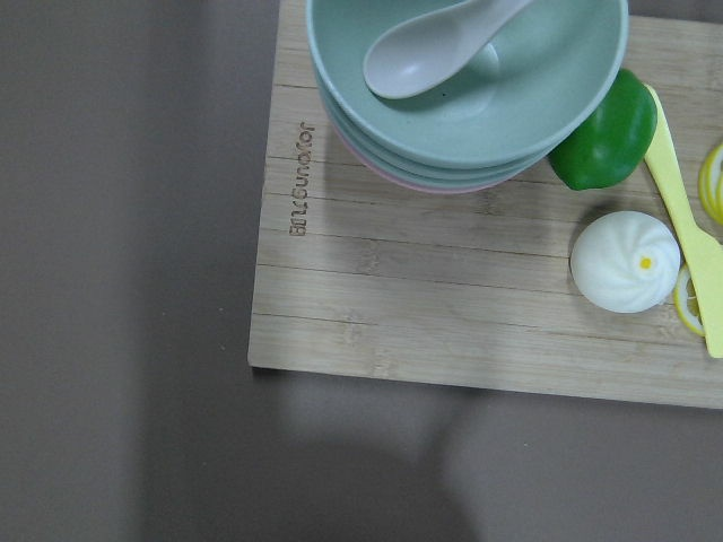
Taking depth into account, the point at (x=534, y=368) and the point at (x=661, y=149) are 15.4 centimetres apart.
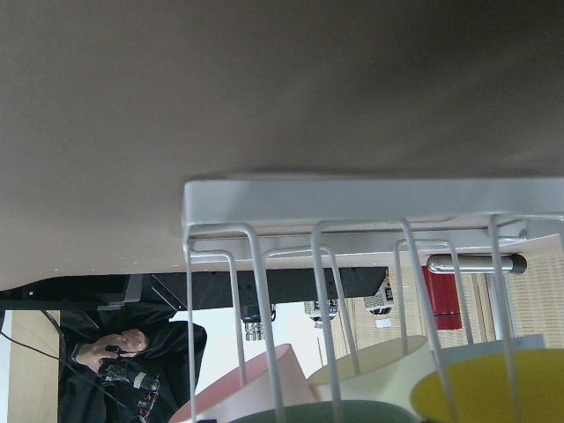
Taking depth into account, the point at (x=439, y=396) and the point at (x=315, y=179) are 10.1 centimetres apart.
